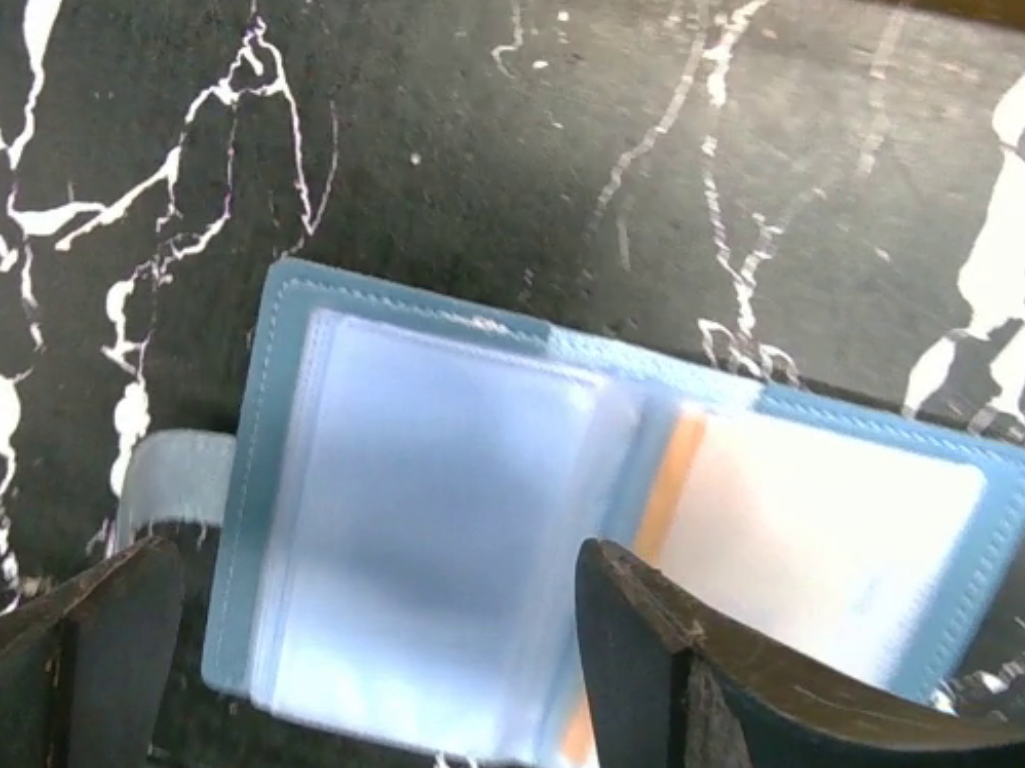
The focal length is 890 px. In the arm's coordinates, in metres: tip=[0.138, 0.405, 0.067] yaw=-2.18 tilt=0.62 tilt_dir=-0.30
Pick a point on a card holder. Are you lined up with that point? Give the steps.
Card holder: pixel (469, 436)
Spot straight below the gripper: (418, 486)
Error right in the picture ≈ 0.011 m
Error up in the picture ≈ 0.011 m
Picture right, in the arm's axes = (cos(yaw), sin(yaw)) = (cos(-2.18), sin(-2.18)) = (-0.572, -0.820)
Picture up, in the arm's axes = (-sin(yaw), cos(yaw)) = (0.820, -0.572)
Move = error right × picture right + error up × picture up = 0.011 × (-0.572, -0.820) + 0.011 × (0.820, -0.572) = (0.003, -0.015) m
New position = tip + move = (0.138, 0.405) + (0.003, -0.015) = (0.141, 0.390) m
Length of the move = √(0.003² + (-0.015)²) = 0.015 m
Lined up (within 0.02 m)? 0.015 < 0.02, so yes
